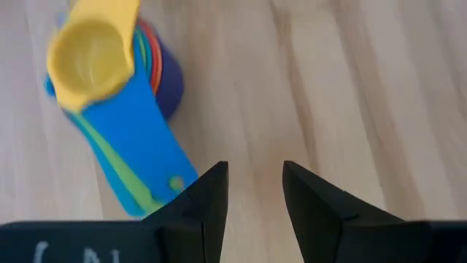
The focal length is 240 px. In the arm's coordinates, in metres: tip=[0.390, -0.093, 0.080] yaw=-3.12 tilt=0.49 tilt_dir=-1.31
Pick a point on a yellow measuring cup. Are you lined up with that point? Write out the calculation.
Yellow measuring cup: at (90, 53)
Where the gripper would land: (261, 169)
Error right in the picture ~ -0.106 m
Error up in the picture ~ 0.075 m
Picture right, in the arm's axes = (cos(yaw), sin(yaw)) = (cos(-3.12), sin(-3.12)) = (-1.000, -0.022)
Picture up, in the arm's axes = (-sin(yaw), cos(yaw)) = (0.022, -1.000)
Move = error right * picture right + error up * picture up = -0.106 * (-1.000, -0.022) + 0.075 * (0.022, -1.000) = (0.108, -0.073) m
New position = tip + move = (0.390, -0.093) + (0.108, -0.073) = (0.498, -0.166) m
Distance to move = sqrt(0.108**2 + (-0.073)**2) = 0.130 m
Lined up (within 0.02 m)? 0.130 >= 0.02, so no
